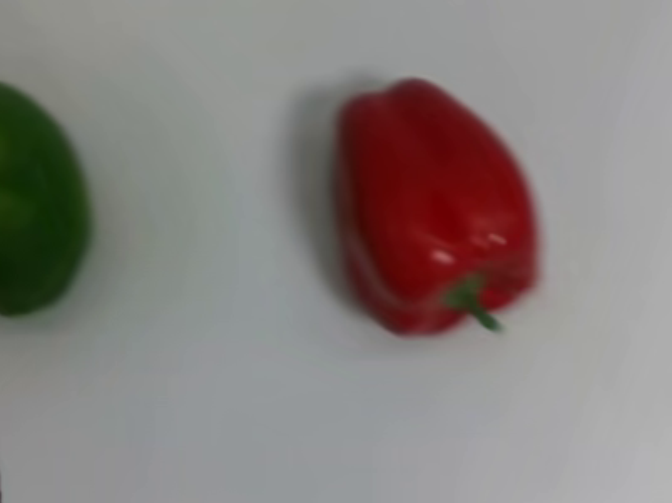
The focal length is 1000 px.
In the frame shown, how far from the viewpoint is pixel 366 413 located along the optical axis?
0.390 m

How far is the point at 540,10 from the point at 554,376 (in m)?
0.152

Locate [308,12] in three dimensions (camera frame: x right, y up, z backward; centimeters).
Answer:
(-1.1, 9.9, -41.5)

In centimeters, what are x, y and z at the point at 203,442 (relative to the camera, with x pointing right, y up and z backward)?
(-5.0, -7.2, -38.7)

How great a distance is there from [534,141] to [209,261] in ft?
0.460

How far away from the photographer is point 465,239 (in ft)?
1.096

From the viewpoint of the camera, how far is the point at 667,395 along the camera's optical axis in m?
0.393

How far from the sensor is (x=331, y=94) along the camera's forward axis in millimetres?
409

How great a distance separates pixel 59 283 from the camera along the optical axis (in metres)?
0.353

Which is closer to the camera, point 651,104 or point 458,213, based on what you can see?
point 458,213

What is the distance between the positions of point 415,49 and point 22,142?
164 mm

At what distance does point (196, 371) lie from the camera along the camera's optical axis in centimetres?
39.1

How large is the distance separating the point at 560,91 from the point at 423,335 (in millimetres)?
125

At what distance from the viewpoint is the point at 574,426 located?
0.391 meters

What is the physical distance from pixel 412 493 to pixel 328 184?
0.406 ft

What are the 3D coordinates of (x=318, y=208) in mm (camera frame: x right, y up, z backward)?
(-7, 17, -401)

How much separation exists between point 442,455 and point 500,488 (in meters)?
0.025

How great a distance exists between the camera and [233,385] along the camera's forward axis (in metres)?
0.390

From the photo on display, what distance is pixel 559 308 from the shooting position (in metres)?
0.398

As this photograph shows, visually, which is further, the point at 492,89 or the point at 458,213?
the point at 492,89
